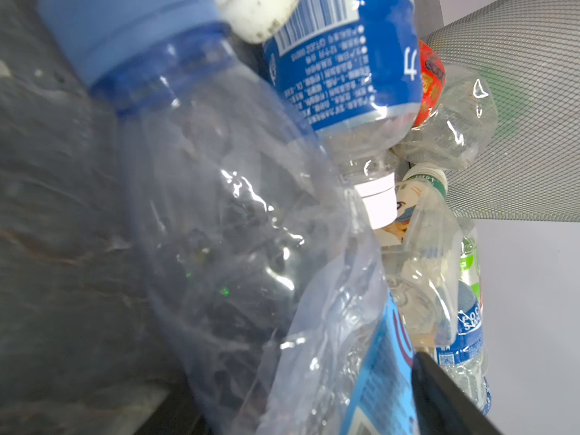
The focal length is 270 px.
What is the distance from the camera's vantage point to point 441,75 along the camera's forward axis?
0.17 m

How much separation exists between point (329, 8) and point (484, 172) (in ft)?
0.81

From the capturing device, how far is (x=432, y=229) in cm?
15.7

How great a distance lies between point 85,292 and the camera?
0.245 ft

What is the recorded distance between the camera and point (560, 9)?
19.6cm

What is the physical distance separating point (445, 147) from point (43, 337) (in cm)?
25.9

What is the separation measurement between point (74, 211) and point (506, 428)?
2.758 ft

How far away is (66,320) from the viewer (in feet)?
0.23

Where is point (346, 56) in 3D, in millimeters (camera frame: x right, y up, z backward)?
(17, 44, -77)

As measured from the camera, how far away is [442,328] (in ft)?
0.44

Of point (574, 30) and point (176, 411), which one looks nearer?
point (176, 411)

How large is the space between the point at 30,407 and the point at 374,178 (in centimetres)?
11.9

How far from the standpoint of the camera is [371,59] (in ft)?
0.26

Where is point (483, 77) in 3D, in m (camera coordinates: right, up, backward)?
(0.175, 0.117, -0.227)

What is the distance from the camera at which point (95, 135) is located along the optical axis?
0.253ft

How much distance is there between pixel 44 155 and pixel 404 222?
154mm

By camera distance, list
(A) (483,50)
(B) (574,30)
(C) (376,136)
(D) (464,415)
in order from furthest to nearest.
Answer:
(A) (483,50)
(B) (574,30)
(C) (376,136)
(D) (464,415)

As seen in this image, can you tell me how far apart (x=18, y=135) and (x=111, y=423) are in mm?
73

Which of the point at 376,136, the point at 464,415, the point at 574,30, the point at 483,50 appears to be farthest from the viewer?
the point at 483,50

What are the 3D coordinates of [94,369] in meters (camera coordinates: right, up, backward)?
(-0.052, -0.038, -0.075)

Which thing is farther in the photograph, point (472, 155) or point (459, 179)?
point (459, 179)

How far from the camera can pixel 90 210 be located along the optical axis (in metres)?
0.08

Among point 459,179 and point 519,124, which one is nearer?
point 519,124
